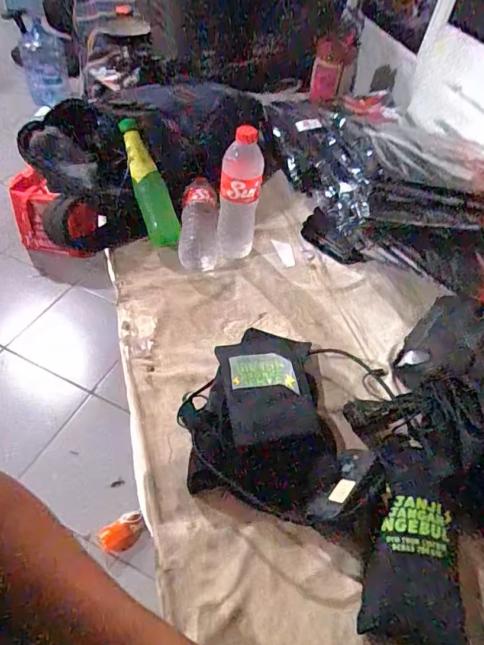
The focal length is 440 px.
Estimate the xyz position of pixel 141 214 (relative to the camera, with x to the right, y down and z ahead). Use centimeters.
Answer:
(-18.9, -20.3, 83.4)

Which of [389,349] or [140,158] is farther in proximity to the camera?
[140,158]

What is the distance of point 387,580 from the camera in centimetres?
44.6

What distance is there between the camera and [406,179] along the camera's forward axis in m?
0.701

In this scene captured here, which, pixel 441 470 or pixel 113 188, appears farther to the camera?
pixel 113 188

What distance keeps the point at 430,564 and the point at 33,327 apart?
170.3cm

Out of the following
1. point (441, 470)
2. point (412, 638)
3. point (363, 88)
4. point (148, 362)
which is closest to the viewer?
point (412, 638)

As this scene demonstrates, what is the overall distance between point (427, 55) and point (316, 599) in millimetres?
1044

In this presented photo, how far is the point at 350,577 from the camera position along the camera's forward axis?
45.5cm

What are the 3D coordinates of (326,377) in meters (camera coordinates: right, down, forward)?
(0.120, 0.078, 0.630)

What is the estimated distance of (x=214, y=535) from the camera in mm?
477

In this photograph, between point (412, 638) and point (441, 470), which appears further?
point (441, 470)

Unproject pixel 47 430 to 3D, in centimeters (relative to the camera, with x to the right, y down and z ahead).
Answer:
(-66.0, 36.6, 150.3)

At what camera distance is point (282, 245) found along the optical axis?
82.5 cm

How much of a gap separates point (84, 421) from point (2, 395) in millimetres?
348

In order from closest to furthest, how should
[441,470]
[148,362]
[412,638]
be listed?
[412,638] → [441,470] → [148,362]

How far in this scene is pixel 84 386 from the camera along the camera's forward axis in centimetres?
159.2

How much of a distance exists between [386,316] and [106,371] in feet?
3.845

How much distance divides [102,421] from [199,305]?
961 millimetres

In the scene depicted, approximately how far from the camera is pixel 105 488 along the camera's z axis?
54.23 inches

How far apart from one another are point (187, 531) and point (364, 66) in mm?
1168

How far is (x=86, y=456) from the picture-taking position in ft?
4.677

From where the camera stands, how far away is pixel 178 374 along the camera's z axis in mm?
618
